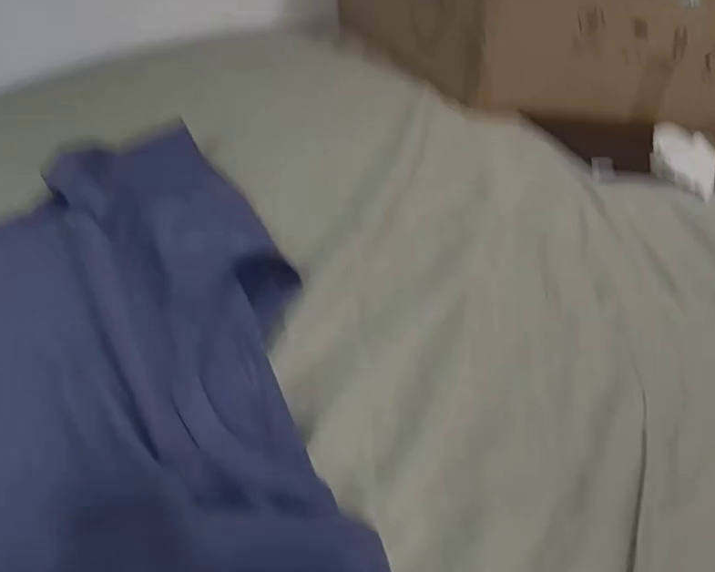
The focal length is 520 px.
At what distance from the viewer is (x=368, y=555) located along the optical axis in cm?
19.5

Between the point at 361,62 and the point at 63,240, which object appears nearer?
the point at 63,240

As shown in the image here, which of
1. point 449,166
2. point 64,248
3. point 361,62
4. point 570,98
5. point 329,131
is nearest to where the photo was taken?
point 64,248

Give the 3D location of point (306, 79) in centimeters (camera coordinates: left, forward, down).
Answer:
(6.1, 70.1, -29.0)

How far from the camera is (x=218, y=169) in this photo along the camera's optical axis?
47.8 centimetres

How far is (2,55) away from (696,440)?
1225mm

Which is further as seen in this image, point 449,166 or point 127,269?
point 449,166

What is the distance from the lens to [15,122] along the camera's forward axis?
66.6 cm

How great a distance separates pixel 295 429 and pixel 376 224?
197mm

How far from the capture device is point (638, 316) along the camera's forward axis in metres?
0.35

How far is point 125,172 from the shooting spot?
0.44 metres

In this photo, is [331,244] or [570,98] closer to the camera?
[331,244]

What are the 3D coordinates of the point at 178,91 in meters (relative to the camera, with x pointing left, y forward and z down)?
(0.231, 0.678, -0.283)

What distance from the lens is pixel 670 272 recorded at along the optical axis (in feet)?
1.31

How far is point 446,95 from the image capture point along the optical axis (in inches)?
26.41

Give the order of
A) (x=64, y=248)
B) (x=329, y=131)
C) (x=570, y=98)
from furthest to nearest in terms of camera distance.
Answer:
(x=570, y=98)
(x=329, y=131)
(x=64, y=248)

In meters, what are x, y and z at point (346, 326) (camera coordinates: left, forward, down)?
(0.007, 0.317, 0.024)

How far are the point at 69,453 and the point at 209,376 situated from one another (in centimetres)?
8.9

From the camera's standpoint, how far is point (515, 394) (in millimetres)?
286

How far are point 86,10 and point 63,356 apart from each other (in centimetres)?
92.2

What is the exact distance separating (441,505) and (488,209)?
0.28 meters

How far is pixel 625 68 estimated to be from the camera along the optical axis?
0.62 metres

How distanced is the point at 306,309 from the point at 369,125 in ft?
1.02
